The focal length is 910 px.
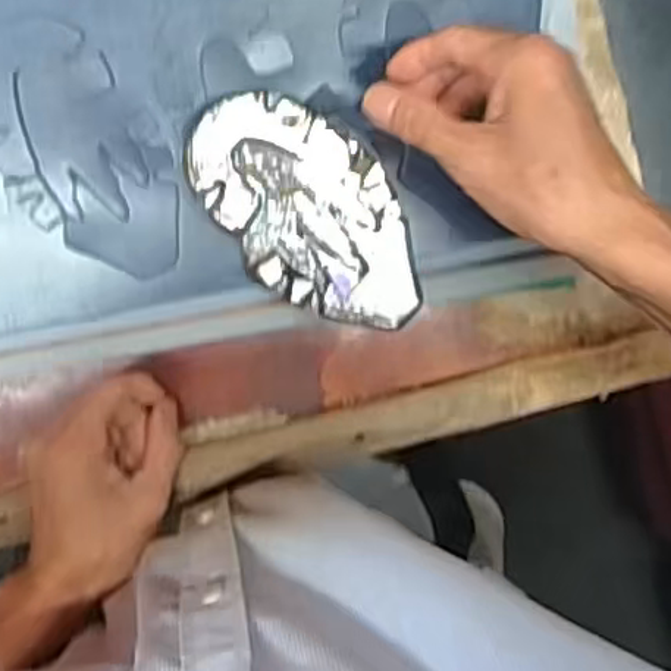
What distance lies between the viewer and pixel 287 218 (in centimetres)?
50.3

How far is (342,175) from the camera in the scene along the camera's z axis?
1.643 ft

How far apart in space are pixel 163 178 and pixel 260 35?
97 millimetres

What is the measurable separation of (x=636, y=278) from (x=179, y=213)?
0.26 metres

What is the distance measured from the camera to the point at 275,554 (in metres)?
0.43

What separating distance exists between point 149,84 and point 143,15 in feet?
0.12

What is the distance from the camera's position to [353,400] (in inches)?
23.03

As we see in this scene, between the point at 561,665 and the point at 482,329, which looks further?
the point at 482,329

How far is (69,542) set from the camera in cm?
49.8

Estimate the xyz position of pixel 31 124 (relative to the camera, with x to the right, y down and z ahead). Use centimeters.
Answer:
(-16.9, -11.7, 49.8)

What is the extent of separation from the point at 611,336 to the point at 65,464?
35.4cm

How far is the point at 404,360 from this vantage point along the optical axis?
59.0 cm

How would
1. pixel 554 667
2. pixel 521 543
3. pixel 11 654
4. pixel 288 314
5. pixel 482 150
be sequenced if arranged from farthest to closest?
pixel 521 543, pixel 288 314, pixel 11 654, pixel 482 150, pixel 554 667

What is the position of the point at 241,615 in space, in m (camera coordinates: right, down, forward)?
(-0.038, 0.114, 0.382)

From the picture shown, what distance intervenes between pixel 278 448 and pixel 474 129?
0.25 m

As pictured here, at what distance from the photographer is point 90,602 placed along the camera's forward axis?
509 millimetres

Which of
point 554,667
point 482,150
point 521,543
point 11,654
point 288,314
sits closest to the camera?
point 554,667

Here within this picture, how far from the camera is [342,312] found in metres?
0.52

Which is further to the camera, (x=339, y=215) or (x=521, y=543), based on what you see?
(x=521, y=543)

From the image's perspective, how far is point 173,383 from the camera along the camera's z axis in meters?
0.58

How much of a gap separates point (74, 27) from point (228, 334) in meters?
0.21

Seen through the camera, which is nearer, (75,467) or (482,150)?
(482,150)

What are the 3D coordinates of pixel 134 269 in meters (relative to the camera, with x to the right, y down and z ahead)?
(-0.115, -0.038, 0.520)
